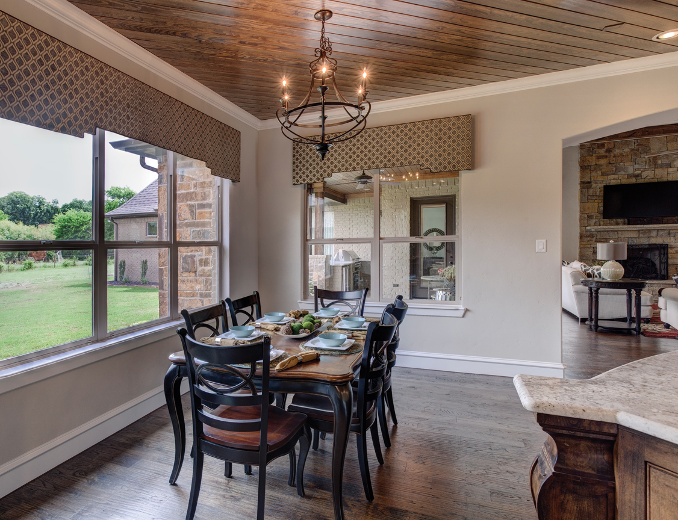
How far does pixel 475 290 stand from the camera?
3496 millimetres

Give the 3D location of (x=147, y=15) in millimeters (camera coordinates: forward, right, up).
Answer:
(2213, -1205, 1537)

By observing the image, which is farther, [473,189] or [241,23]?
[473,189]

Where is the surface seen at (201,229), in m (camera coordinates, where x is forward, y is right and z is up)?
(3.45, -1.35, 0.30)

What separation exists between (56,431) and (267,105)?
3.23 m

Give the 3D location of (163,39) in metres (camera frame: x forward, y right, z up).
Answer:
(2.48, -1.24, 1.56)

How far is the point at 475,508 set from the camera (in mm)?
1716

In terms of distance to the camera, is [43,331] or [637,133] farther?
[637,133]

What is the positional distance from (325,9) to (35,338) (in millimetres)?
2648

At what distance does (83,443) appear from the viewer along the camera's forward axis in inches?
86.9

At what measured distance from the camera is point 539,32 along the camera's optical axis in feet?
8.23

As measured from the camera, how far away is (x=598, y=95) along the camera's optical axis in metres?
3.09

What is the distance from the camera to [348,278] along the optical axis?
160 inches

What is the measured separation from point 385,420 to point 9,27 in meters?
3.00

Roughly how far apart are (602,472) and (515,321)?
281 centimetres

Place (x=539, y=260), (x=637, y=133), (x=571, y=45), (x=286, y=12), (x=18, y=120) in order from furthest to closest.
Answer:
(x=637, y=133)
(x=539, y=260)
(x=571, y=45)
(x=286, y=12)
(x=18, y=120)

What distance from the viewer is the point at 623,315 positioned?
5582 mm

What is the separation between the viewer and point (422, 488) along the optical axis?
1859mm

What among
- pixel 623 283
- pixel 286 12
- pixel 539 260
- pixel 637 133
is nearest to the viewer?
pixel 286 12

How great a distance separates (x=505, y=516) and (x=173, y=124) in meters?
3.36

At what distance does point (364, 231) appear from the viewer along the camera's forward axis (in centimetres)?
397

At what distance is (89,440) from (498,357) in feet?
11.0

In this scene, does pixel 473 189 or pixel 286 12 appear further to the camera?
pixel 473 189
